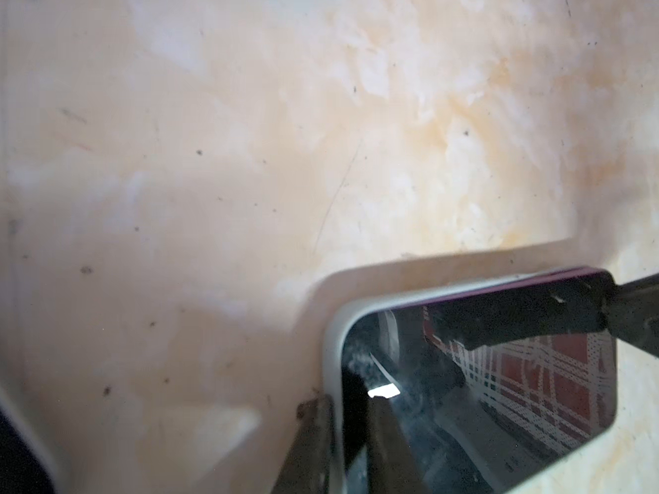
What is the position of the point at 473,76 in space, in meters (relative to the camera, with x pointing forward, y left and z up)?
(0.138, -0.063, 0.070)

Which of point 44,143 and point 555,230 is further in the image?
point 555,230

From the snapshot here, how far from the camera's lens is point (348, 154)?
0.110 m

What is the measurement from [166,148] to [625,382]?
0.250 metres

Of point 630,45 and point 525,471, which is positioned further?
point 630,45

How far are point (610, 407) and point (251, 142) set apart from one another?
0.642 feet

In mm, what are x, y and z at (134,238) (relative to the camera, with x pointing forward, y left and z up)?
(85, 47, 2)

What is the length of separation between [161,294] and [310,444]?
0.049 meters

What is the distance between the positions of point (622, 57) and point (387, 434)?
0.264 m

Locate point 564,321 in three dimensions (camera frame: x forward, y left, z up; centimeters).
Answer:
(13.9, -10.0, -2.9)

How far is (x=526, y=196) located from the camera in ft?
0.493

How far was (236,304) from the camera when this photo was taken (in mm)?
95

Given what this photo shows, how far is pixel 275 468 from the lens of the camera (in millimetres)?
99

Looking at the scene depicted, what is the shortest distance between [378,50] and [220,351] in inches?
4.17

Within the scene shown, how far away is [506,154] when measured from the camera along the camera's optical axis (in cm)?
14.5

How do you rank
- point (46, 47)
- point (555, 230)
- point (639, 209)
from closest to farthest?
point (46, 47), point (555, 230), point (639, 209)

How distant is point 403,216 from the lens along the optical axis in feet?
0.390

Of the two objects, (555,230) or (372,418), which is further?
(555,230)

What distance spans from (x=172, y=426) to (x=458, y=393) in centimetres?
8.6

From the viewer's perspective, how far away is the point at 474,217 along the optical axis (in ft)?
0.442

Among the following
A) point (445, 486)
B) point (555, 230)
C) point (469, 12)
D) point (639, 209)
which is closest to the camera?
point (445, 486)

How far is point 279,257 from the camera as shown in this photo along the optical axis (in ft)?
0.327

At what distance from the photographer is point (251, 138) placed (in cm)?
9.6
